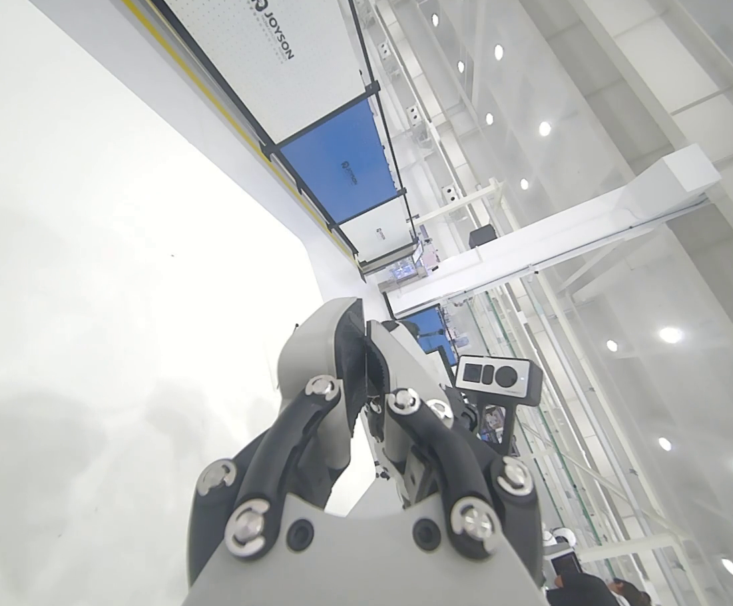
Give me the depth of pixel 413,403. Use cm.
8.5 cm
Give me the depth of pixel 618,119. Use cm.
320.9 cm
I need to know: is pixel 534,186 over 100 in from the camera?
yes
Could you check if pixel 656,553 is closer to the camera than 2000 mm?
no
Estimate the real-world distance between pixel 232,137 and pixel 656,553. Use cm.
620.4 cm
